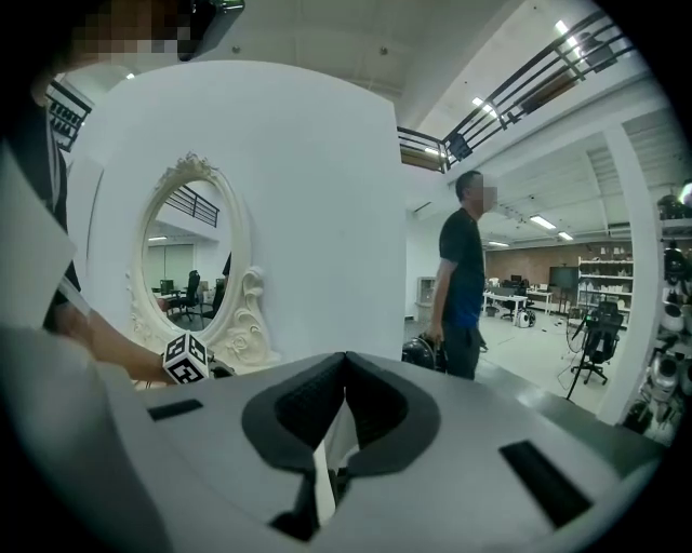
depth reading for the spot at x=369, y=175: 22.1 inches.
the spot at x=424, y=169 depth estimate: 89.3 inches.
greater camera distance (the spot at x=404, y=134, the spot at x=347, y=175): The spot at x=404, y=134.
